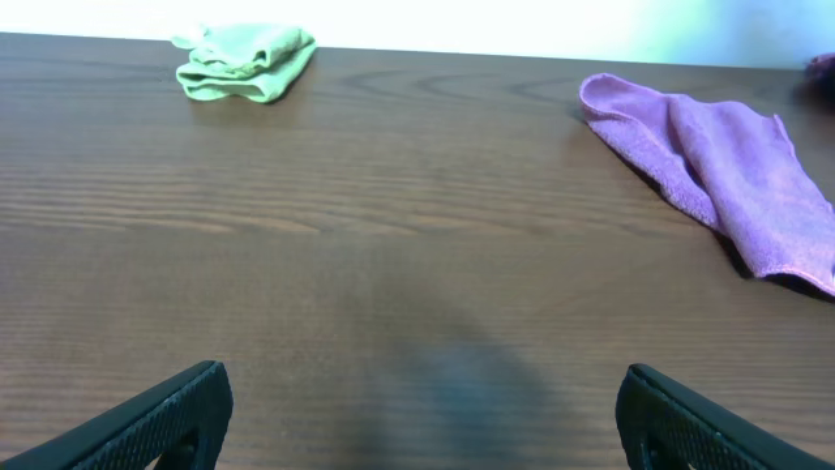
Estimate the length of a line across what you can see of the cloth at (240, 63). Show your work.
Physical size ≈ 12.4 cm
Edge pixels: (187, 63), (305, 63)
Size in pixels = 305 − 187 = 118 px
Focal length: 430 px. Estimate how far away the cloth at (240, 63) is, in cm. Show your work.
Distance = focal length × physical size ÷ size in pixels = 430 × 12.4 ÷ 118 = 45.2 cm
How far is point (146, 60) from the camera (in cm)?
50.2
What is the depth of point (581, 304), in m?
0.287
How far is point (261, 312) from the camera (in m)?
0.266
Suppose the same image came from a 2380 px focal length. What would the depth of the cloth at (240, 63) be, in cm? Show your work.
Distance = focal length × physical size ÷ size in pixels = 2380 × 12.4 ÷ 118 = 250.1 cm
